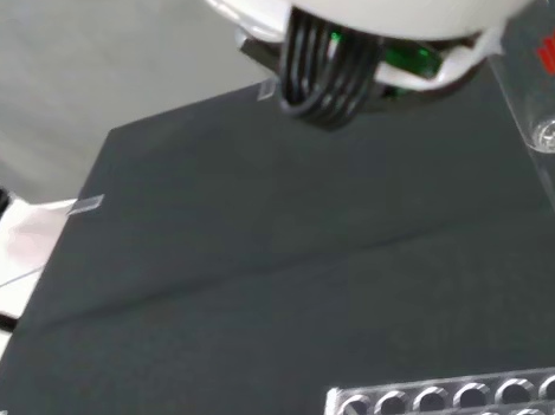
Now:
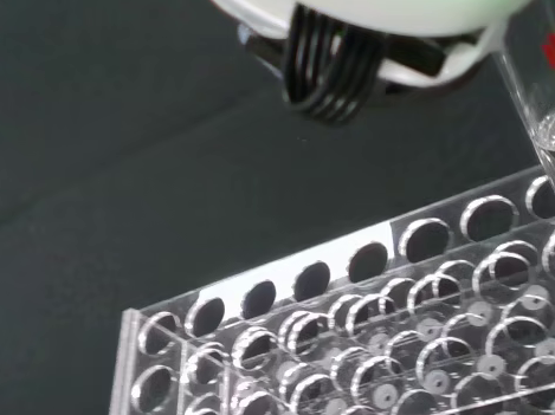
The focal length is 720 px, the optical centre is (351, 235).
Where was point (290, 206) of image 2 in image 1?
[434, 333]
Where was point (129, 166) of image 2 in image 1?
[304, 270]
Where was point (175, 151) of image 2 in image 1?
[343, 268]
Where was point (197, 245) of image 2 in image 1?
[355, 345]
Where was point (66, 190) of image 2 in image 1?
[249, 277]
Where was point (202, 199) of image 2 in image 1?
[363, 310]
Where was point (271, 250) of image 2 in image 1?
[416, 363]
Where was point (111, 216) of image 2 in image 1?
[286, 307]
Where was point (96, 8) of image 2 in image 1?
[285, 136]
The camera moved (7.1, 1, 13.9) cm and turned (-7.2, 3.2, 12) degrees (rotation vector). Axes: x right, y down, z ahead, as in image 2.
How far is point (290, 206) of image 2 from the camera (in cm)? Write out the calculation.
Match in image 1: (434, 333)
Lens distortion: small
With the camera's turn undone = (434, 333) rotated by (7.2, -3.2, -12) degrees = (402, 227)
Parallax in x = 402 − 290 = 112 px
Pixels from centre = 402 − 351 = 51 px
Depth = (focal length × move right − pixels from centre × move ahead) / parallax = (720 × 7.1 − 51 × 13.9) / 112 = (5112 − 708.9) / 112 = 4403.1 / 112 = 39.3 cm
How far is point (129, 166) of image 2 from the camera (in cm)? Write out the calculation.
Match in image 1: (304, 270)
Lens distortion: small
With the camera's turn undone = (304, 270) rotated by (7.2, -3.2, -12) degrees = (262, 193)
Parallax in x = 262 − 129 = 133 px
Pixels from centre = 262 − 351 = -89 px
Depth = (focal length × move right − pixels from centre × move ahead) / parallax = (720 × 7.1 − (-89) × 13.9) / 133 = (5112 − (-1237.1)) / 133 = 6349.1 / 133 = 47.7 cm
